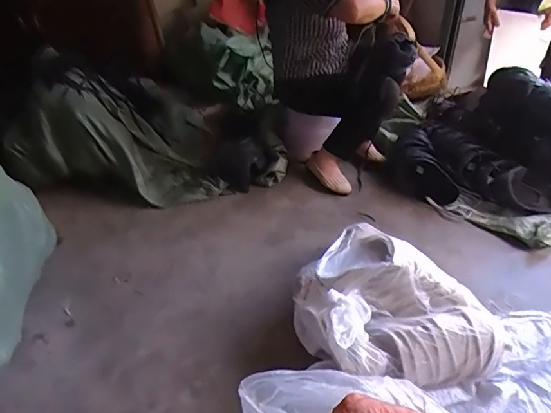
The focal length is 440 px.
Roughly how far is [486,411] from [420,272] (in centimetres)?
32.1

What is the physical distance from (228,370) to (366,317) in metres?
0.353

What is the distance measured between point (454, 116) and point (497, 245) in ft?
2.115

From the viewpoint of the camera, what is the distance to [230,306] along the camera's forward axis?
124.8 cm

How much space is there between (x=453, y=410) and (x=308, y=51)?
3.938 feet

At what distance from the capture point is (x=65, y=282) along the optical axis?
1.292 m

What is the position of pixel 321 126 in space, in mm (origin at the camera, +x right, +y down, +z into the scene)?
(179, -311, 1699)

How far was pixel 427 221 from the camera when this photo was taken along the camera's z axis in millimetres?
1492

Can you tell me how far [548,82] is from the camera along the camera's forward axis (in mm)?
1579

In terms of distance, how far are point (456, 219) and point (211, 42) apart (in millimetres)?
1316

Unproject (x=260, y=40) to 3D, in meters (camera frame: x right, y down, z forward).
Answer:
(-0.074, -0.806, 2.128)

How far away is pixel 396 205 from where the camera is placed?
157.5 centimetres

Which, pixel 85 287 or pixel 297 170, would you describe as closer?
pixel 85 287

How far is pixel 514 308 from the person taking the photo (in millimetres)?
1185

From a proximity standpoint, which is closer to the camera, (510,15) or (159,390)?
(159,390)

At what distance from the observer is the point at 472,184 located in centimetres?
157.0

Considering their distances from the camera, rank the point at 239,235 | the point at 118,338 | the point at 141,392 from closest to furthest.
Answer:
the point at 141,392 → the point at 118,338 → the point at 239,235

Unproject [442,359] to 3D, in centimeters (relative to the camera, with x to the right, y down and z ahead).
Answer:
(35.9, 33.0, 94.1)

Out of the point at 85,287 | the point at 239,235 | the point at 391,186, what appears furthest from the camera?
the point at 391,186

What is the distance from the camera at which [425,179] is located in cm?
157.4

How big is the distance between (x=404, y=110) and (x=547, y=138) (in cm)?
59.8

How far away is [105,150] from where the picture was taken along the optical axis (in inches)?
62.21

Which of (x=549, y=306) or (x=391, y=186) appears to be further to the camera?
(x=391, y=186)
